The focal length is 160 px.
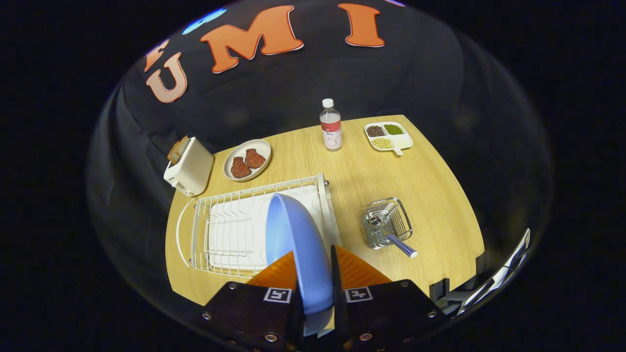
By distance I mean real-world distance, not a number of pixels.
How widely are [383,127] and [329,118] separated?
22.6 cm

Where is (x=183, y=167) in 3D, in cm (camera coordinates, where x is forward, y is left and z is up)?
(36.9, 41.9, 5.4)

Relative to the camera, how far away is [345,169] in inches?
17.27

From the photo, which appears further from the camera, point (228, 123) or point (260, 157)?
point (228, 123)

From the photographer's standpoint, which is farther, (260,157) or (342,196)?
(260,157)

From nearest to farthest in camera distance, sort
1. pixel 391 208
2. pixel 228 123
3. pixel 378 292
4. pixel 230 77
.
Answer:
pixel 378 292
pixel 391 208
pixel 230 77
pixel 228 123

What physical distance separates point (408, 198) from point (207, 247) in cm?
57.7

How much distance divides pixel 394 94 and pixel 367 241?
631 mm

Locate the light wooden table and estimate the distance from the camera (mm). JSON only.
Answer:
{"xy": [431, 195], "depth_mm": 351}

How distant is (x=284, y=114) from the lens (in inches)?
22.49

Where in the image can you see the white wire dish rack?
(234, 230)

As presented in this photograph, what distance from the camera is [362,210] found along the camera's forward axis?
36.5cm

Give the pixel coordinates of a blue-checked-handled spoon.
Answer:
(399, 244)

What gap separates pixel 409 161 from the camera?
0.422m

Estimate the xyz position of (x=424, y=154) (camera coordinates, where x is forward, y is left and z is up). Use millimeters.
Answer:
(426, -345, 102)

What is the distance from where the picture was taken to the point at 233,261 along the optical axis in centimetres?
32.1

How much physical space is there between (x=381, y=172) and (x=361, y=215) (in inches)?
5.94

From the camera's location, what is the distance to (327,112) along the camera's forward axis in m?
0.375

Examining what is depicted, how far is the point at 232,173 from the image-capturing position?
483 millimetres

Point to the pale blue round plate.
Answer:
[299,244]

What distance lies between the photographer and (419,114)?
1.906 ft

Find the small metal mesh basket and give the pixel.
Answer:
(387, 223)
